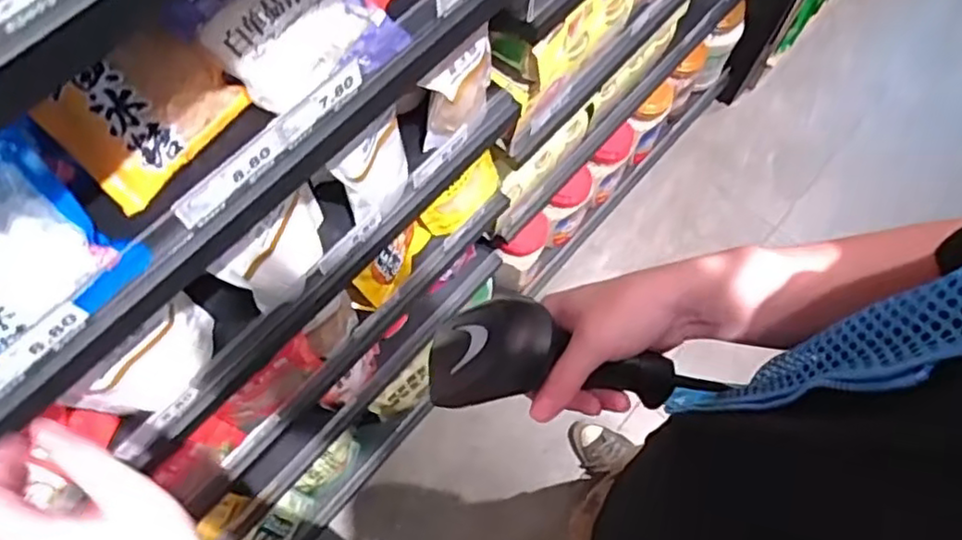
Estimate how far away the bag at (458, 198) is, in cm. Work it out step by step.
Opposite edges: (428, 232), (495, 166)
Actual span ≈ 14.0 cm
Span in the image = √((495 - 428)² + (232 - 166)²) = 94 px
Focal length ≈ 670 px
Distance = focal length · actual span / span in the image = 670 · 14.0 / 94 = 99.8 cm
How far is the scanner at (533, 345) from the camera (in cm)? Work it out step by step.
Opposite edges: (429, 384), (729, 386)
Actual span ≈ 20.9 cm
Span in the image = √((729 - 429)² + (386 - 384)²) = 300 px
Distance = focal length · actual span / span in the image = 670 · 20.9 / 300 = 46.7 cm
